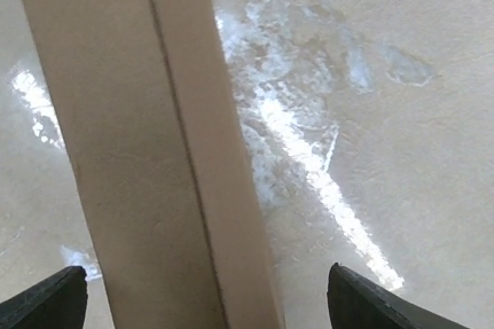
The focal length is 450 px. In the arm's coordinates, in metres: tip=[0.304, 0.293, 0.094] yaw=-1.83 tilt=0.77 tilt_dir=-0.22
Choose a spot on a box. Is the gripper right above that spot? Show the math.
Box: at (120, 10)
Spot straight below the gripper: (205, 273)
Offset right in the picture ≈ -0.021 m
Offset up in the picture ≈ 0.077 m
Picture right, in the arm's axes = (cos(yaw), sin(yaw)) = (cos(-1.83), sin(-1.83)) = (-0.256, -0.967)
Picture up, in the arm's axes = (-sin(yaw), cos(yaw)) = (0.967, -0.256)
Move = offset right × picture right + offset up × picture up = -0.021 × (-0.256, -0.967) + 0.077 × (0.967, -0.256) = (0.080, 0.001) m
New position = tip + move = (0.304, 0.293) + (0.080, 0.001) = (0.384, 0.294) m
Length of the move = √(0.080² + 0.001²) = 0.080 m
Lined up (within 0.02 m)? 0.080 ≥ 0.02, so no
